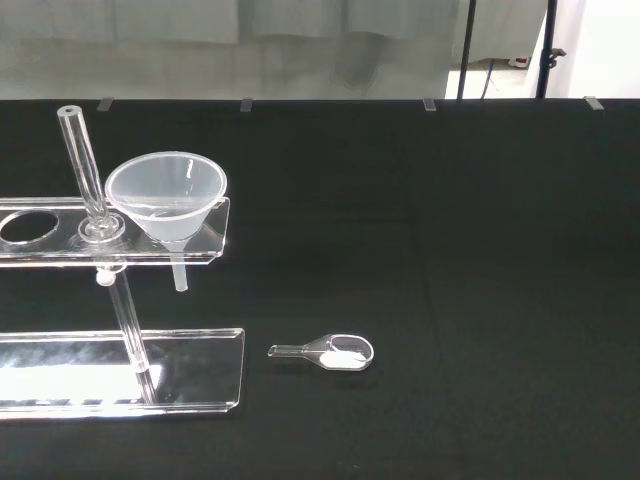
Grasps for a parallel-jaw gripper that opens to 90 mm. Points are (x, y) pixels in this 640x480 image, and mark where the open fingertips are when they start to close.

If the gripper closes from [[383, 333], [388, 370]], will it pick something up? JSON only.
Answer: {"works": false, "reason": "misses"}

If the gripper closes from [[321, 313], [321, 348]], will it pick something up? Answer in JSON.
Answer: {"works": false, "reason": "finger_hits_object"}

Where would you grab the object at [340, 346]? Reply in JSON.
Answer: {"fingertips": [[296, 343], [382, 363]]}

